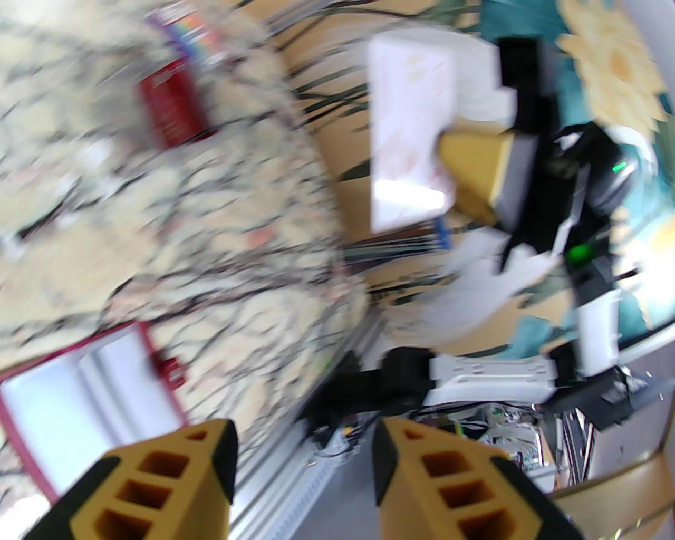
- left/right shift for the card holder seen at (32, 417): left 6.7 in
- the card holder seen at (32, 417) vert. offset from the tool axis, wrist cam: down 3.1 in
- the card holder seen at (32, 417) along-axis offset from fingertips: 1.4 in
